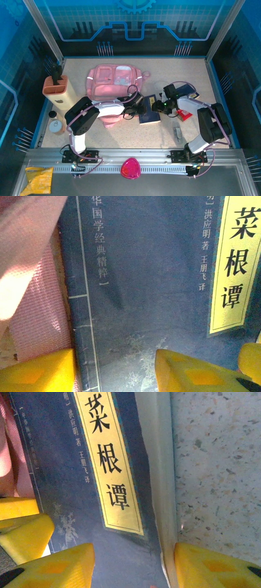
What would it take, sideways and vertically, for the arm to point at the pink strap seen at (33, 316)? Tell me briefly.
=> 3.6 cm to the left and 2.7 cm up, roughly.
